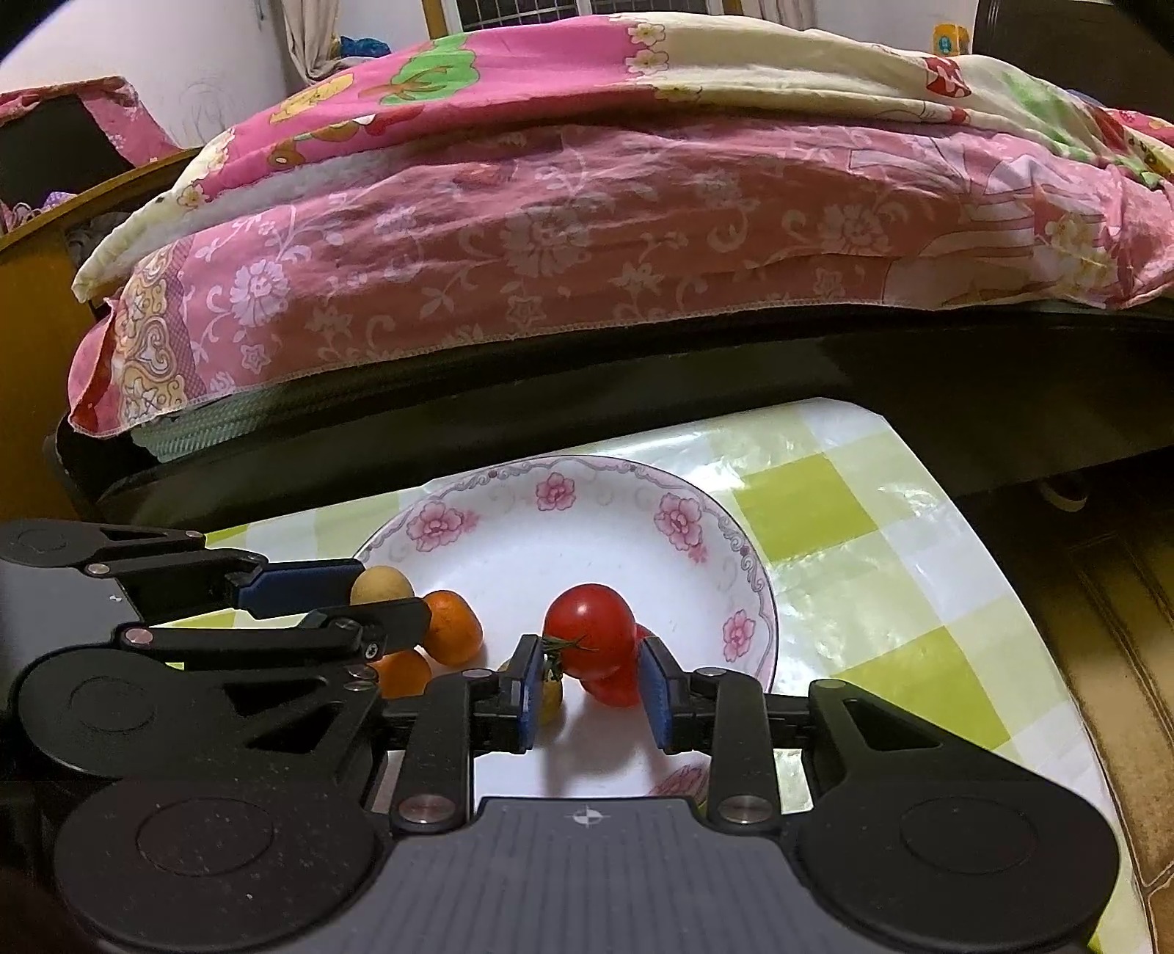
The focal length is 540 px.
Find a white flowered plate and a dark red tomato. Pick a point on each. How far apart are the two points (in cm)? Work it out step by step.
White flowered plate: pixel (523, 531), depth ≈ 24.8 cm
Dark red tomato: pixel (593, 617), depth ≈ 13.8 cm
Gap across the image ≈ 3.7 cm
Depth gap = 24.8 - 13.8 = 11.0 cm
Distance = sqrt(gap across the image^2 + depth gap^2) = sqrt(3.7^2 + 11.0^2) = 11.6 cm
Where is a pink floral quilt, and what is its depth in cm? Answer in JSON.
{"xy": [544, 230], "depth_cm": 23.5}
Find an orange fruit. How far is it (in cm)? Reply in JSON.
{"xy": [454, 637], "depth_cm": 19.5}
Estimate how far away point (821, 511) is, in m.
0.234
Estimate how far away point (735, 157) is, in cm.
21.9
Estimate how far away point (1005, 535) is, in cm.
52.1
